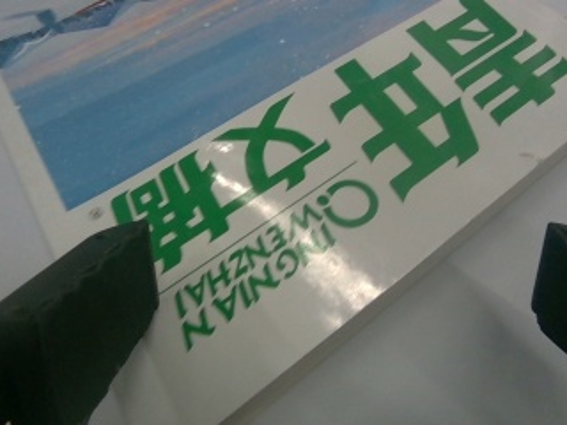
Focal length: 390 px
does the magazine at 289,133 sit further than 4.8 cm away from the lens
Yep

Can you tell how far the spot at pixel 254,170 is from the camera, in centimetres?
10.5 cm

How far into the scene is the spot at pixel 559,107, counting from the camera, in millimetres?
119 mm

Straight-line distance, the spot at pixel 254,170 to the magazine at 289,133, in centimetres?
1.6 cm

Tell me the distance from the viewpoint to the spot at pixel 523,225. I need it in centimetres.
11.8 cm

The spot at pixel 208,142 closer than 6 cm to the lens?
Nope

